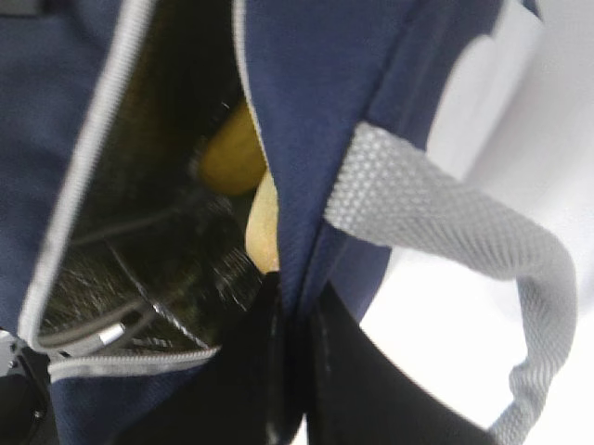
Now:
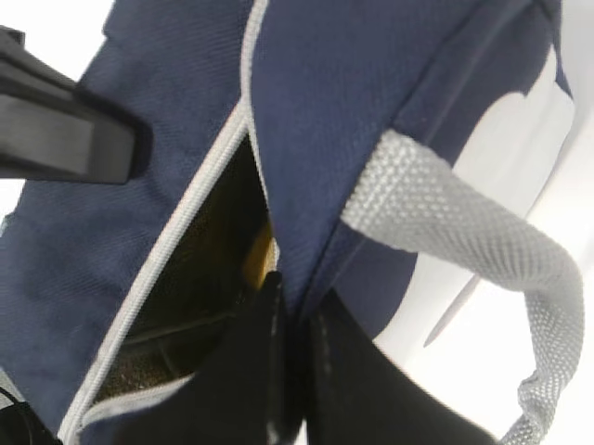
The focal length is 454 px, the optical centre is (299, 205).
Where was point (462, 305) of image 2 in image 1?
out of view
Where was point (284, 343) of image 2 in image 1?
on the gripper
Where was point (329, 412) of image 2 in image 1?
on the gripper
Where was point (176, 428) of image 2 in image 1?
on the gripper
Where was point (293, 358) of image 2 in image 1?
on the gripper
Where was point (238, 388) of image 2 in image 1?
on the gripper
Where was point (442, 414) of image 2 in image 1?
on the gripper
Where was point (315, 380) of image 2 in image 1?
on the gripper
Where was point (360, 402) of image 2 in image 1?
on the gripper
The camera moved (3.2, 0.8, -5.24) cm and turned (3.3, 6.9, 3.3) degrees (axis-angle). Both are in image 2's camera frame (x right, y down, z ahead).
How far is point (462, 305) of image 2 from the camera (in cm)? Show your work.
Match in image 1: out of view, so can't triangulate
Depth by eye ≈ 31.1 cm
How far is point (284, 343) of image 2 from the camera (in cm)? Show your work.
Match in image 1: it moves with the camera, so can't triangulate
Depth by eye ≈ 8.8 cm
